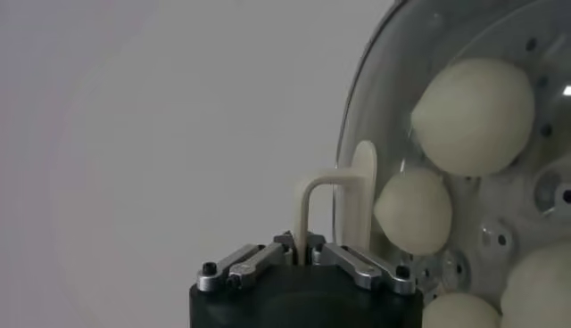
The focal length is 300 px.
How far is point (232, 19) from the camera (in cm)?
41.9
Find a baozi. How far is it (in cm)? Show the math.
Position in the image: (473, 116)
Endpoints: (428, 86), (524, 146)
Size in pixels = √((524 − 428)² + (146 − 86)²) = 113 px
Actual size ≈ 7.2 cm
Depth = focal length × actual size ÷ size in pixels = 300 × 7.2 ÷ 113 = 19.1 cm
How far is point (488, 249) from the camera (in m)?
0.209
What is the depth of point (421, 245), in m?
0.246
